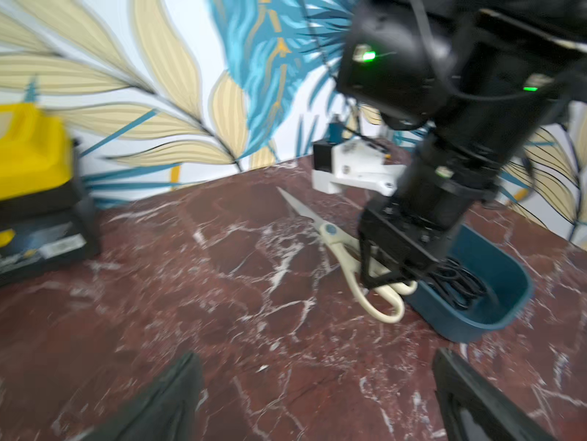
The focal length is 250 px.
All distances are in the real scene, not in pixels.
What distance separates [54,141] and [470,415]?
491 millimetres

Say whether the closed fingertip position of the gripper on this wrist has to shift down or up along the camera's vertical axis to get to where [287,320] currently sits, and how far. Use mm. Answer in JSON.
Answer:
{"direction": "down", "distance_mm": 79}

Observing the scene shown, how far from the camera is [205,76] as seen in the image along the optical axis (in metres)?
0.512

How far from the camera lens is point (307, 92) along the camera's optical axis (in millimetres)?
641

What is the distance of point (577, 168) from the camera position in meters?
0.468

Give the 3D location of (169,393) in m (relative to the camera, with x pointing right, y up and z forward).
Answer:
(-0.038, -0.050, 0.080)

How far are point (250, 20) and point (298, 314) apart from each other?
0.527 meters

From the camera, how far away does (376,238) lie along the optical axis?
0.193 metres

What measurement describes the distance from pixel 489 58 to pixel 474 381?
145 millimetres

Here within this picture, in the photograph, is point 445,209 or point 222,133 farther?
point 222,133

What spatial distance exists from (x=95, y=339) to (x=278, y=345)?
0.225 metres

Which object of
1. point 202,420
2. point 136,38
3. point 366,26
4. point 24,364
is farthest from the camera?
point 136,38

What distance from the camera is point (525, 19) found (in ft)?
0.346

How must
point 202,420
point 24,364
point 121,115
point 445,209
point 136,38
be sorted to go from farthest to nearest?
point 121,115
point 136,38
point 24,364
point 202,420
point 445,209

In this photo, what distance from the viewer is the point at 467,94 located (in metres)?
0.129

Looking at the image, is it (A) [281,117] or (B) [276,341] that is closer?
(B) [276,341]

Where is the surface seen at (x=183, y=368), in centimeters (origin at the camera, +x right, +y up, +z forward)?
(-3.7, -4.7, 8.9)

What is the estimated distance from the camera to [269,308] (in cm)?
35.8

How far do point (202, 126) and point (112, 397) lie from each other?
458 mm

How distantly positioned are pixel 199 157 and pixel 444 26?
55.0 centimetres

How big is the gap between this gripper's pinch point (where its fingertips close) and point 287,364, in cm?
23.9

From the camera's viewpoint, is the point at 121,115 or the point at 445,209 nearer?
the point at 445,209

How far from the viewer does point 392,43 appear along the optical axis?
0.124 metres

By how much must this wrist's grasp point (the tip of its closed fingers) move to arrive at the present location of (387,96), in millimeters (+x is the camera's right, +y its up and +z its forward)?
(46, 117, 44)

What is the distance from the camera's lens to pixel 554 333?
0.327 m

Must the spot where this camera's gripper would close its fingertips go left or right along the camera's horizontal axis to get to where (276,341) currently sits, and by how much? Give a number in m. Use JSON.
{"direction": "left", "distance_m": 0.029}

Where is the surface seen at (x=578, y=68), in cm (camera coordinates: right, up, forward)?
(14.2, 7.1, 10.9)
